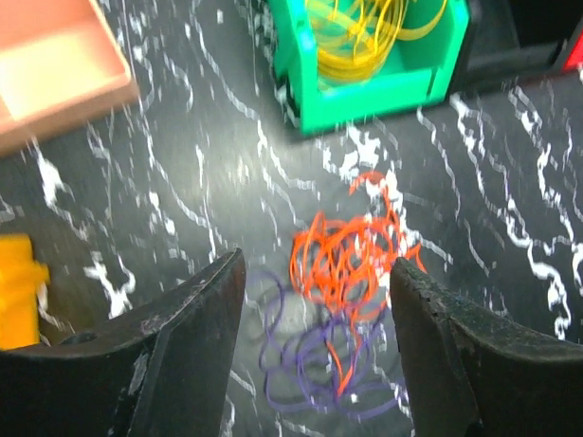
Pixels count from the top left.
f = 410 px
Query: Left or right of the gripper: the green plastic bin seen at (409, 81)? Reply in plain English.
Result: Should be right.
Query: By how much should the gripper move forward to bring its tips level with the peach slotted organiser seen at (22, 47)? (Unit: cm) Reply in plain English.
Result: I'd say 17.6 cm.
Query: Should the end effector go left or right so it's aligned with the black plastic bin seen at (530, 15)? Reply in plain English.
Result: Confirmed: right.
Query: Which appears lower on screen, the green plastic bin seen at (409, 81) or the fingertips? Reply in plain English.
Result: The fingertips are lower in the photo.
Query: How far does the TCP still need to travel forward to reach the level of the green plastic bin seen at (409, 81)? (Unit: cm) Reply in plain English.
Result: Estimated 18.4 cm.
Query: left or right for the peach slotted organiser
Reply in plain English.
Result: Left, that's it.
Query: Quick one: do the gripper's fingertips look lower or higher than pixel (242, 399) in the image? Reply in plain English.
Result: In the image, the gripper's fingertips appear higher than pixel (242, 399).
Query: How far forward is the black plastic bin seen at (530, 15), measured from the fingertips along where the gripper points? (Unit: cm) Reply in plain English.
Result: 27.9 cm from the fingertips.
